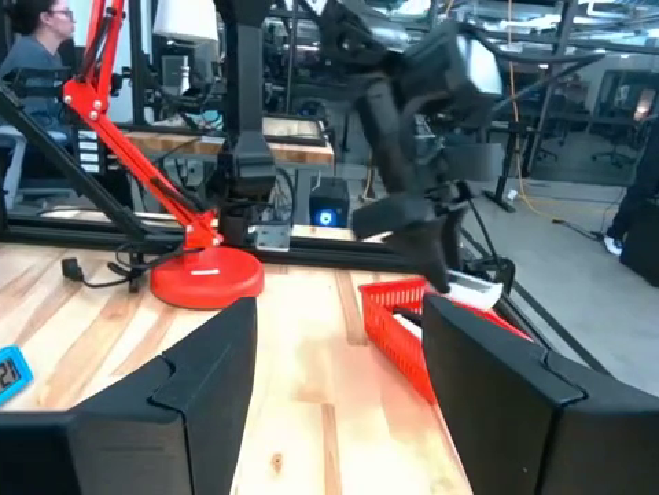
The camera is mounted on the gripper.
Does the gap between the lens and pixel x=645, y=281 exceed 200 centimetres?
Yep.
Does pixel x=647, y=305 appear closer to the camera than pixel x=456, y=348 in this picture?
Nope.
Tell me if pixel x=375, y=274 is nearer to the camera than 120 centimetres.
Yep.
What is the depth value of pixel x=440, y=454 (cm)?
Around 36.5 centimetres.
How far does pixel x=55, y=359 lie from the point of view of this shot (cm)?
Around 41.3 centimetres.
